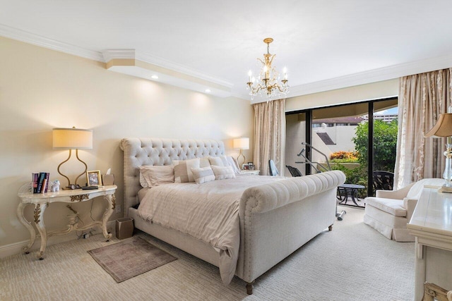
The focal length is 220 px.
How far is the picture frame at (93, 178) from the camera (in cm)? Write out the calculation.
Opposite edges: (93, 170), (93, 186)
Actual size ≈ 21.8 cm
Size in pixels = 186 - 170 = 16 px
Depth = focal length · actual size / size in pixels = 220 · 21.8 / 16 = 299.8 cm
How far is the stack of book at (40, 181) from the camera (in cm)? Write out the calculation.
Opposite edges: (41, 172), (41, 193)
Actual size ≈ 24.9 cm
Size in pixels = 193 - 172 = 21 px
Depth = focal length · actual size / size in pixels = 220 · 24.9 / 21 = 260.9 cm
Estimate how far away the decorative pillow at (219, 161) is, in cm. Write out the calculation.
Opposite edges: (209, 160), (226, 161)
Actual size ≈ 32.0 cm
Size in pixels = √((226 - 209)² + (161 - 160)²) = 17 px
Depth = focal length · actual size / size in pixels = 220 · 32.0 / 17 = 414.1 cm
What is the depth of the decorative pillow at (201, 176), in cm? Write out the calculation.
Opposite edges: (193, 177), (213, 172)
Actual size ≈ 32.0 cm
Size in pixels = √((213 - 193)² + (177 - 172)²) = 21 px
Depth = focal length · actual size / size in pixels = 220 · 32.0 / 21 = 335.2 cm
